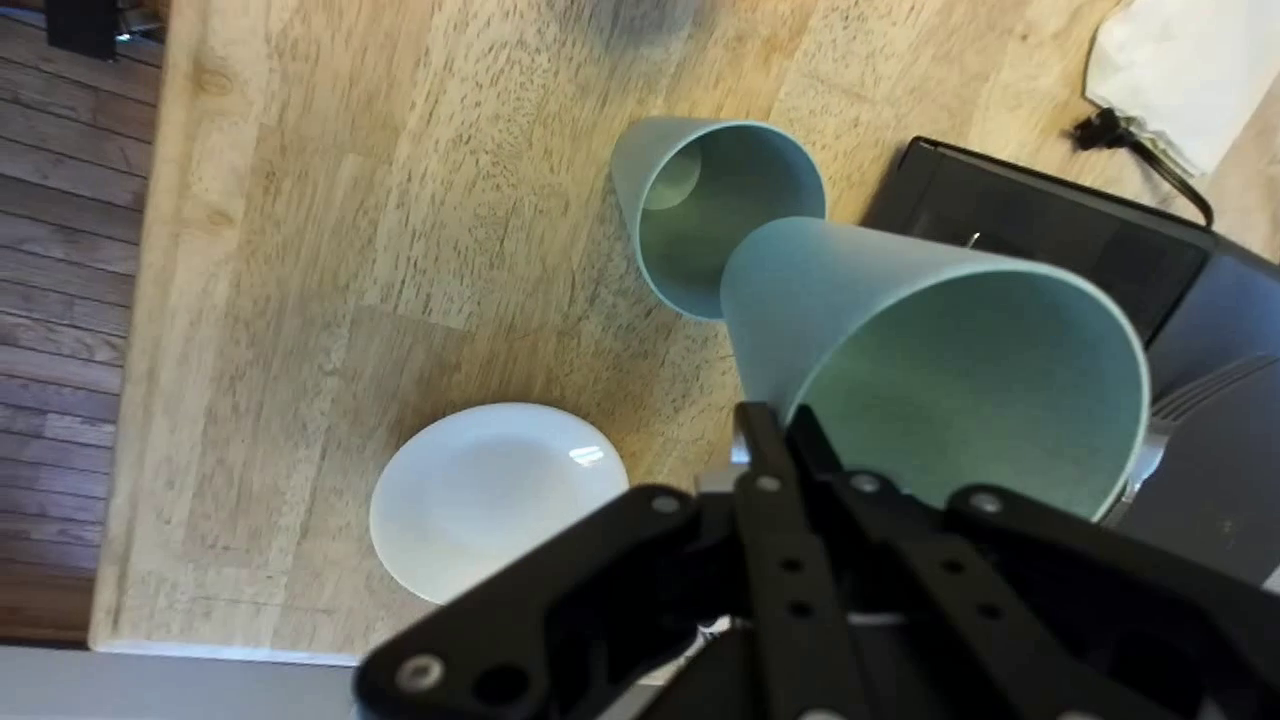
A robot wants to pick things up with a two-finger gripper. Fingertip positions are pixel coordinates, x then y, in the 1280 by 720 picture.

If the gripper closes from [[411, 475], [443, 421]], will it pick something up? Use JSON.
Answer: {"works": false, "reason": "too_narrow"}

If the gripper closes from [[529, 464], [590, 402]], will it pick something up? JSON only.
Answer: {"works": true}

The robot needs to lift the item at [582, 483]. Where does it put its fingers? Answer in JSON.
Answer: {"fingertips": [[417, 408], [467, 462]]}

